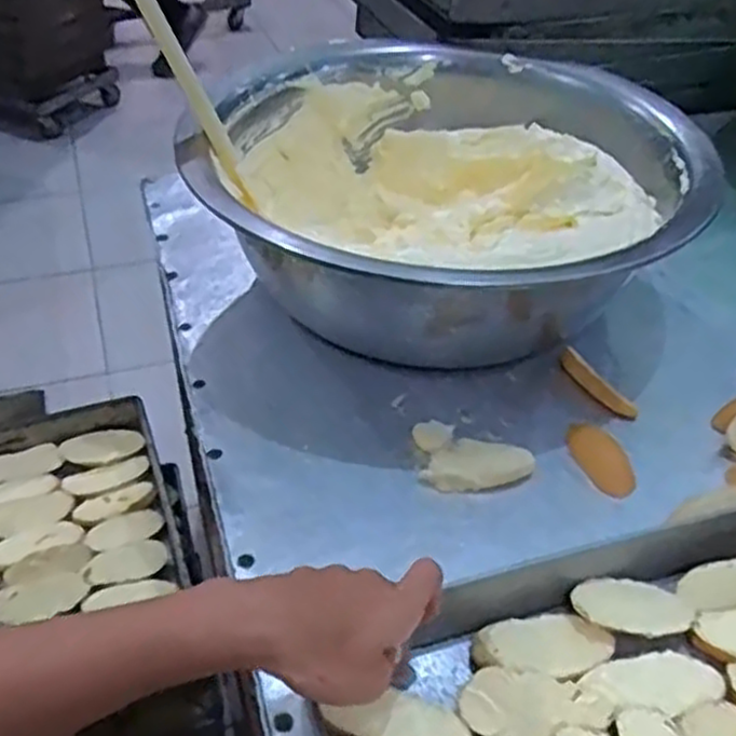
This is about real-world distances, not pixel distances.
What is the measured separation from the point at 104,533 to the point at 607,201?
0.601m

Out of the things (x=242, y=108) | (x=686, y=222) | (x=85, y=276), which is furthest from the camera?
(x=85, y=276)

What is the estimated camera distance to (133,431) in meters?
0.925

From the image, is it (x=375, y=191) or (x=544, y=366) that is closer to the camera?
(x=544, y=366)

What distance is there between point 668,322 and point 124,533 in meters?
0.593

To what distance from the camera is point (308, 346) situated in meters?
0.743

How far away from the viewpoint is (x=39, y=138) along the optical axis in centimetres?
220.0

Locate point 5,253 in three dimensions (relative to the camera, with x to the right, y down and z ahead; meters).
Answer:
(-0.837, -0.266, 1.819)

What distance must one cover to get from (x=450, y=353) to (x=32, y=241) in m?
1.467

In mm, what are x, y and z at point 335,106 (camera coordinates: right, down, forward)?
(-37, -289, 881)

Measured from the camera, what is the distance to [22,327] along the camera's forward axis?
5.491 ft

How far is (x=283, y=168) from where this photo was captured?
848mm

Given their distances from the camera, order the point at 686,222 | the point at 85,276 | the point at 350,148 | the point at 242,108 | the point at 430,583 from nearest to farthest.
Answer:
1. the point at 430,583
2. the point at 686,222
3. the point at 242,108
4. the point at 350,148
5. the point at 85,276

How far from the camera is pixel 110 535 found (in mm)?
831

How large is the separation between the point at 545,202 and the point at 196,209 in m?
0.412

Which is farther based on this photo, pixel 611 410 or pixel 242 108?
pixel 242 108

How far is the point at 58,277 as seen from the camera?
1763mm

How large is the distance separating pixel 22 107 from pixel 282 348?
179.8cm

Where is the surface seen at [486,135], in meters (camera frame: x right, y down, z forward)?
(0.130, -0.255, 0.879)

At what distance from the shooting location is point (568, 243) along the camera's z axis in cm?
65.4

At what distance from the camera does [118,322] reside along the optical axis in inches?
65.32

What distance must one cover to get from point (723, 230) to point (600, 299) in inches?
11.36

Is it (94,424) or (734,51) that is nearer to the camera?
(94,424)
